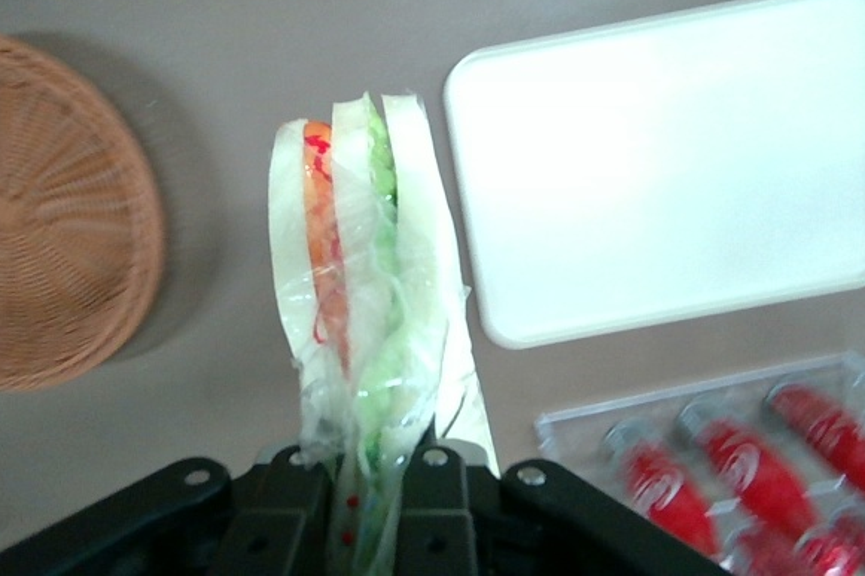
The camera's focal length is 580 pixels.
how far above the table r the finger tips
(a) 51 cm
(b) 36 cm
(b)
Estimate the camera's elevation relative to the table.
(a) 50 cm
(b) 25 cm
(a)
